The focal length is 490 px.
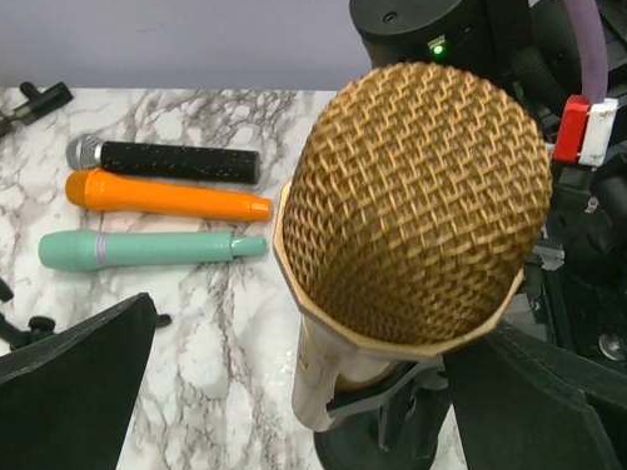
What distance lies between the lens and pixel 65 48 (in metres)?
0.684

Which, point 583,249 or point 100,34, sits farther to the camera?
point 100,34

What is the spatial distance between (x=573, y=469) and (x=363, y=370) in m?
0.076

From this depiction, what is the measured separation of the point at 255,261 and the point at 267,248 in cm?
2.0

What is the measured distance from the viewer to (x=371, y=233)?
0.076m

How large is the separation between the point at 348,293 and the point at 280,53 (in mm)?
642

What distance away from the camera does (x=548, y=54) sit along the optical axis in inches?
9.73

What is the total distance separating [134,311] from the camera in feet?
0.446

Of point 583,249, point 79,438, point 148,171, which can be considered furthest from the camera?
point 148,171

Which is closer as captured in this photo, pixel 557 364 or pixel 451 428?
pixel 557 364

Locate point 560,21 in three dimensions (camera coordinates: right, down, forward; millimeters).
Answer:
(123, -107, 245)

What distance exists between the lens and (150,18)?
0.639 metres

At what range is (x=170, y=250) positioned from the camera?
520mm

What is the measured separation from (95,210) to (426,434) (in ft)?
1.561

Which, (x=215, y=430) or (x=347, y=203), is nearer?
(x=347, y=203)

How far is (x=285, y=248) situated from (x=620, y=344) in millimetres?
492

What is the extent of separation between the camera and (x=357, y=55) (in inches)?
26.42

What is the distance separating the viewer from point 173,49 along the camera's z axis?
2.219 ft

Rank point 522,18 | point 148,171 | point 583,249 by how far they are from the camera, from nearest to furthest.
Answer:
point 522,18 → point 583,249 → point 148,171

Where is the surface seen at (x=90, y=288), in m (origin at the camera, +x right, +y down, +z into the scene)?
(-0.241, 0.058, 0.529)

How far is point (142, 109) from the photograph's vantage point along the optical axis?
0.678m

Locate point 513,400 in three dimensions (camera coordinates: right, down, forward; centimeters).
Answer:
(4.0, 3.3, 9.6)

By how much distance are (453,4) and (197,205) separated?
1.333 feet
